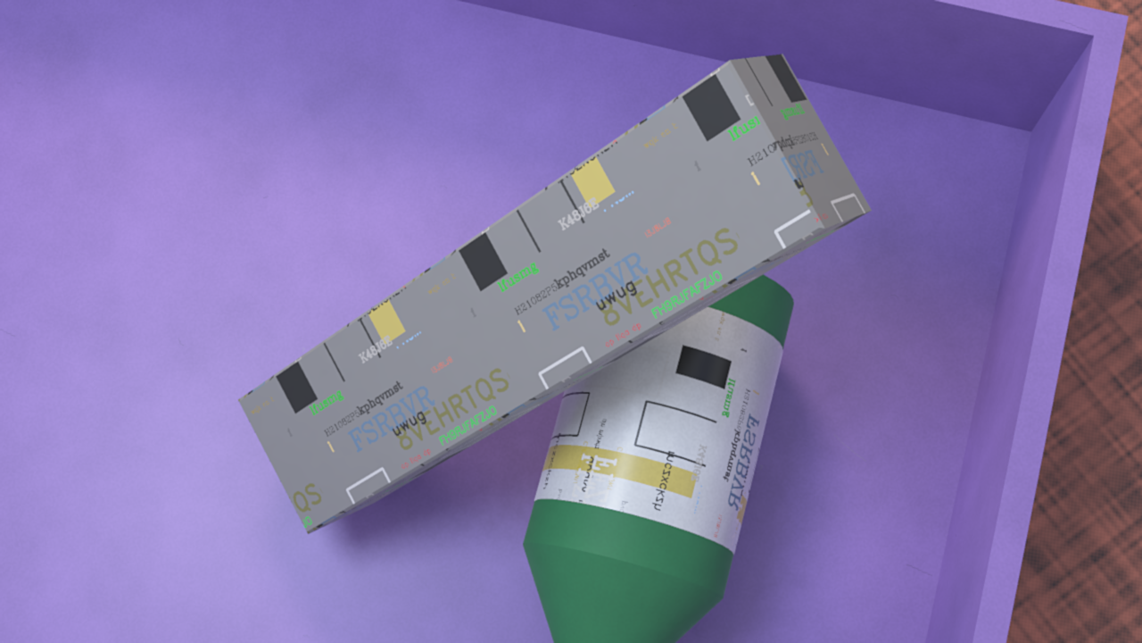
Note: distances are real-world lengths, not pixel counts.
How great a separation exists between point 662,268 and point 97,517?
0.215 meters

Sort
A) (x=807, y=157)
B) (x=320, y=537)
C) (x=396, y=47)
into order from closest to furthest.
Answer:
(x=807, y=157), (x=320, y=537), (x=396, y=47)

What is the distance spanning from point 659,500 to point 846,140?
0.154m

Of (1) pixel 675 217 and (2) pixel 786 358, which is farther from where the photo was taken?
(2) pixel 786 358

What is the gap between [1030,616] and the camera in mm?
471

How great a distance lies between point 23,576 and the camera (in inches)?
19.01

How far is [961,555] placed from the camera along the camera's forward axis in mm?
443

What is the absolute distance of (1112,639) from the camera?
1.535ft

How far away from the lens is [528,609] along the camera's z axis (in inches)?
18.66

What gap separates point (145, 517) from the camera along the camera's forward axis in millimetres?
486

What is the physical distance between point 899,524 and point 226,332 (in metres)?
0.221

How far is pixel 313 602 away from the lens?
477 millimetres

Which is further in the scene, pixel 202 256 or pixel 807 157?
pixel 202 256

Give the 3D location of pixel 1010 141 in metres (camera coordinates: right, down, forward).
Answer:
(0.143, -0.059, 0.507)

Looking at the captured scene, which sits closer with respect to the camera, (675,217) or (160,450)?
(675,217)

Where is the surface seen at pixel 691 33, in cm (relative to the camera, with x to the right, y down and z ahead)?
(3.9, -9.3, 50.5)

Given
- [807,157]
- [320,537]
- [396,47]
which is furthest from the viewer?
[396,47]

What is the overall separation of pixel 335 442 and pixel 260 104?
13.7 cm

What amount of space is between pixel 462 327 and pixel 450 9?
0.157 meters

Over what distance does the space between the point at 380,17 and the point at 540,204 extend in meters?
0.162

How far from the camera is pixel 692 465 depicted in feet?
1.398

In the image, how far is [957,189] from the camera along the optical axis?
50.3 cm

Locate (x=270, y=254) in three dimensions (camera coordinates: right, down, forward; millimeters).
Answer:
(-98, -22, 507)
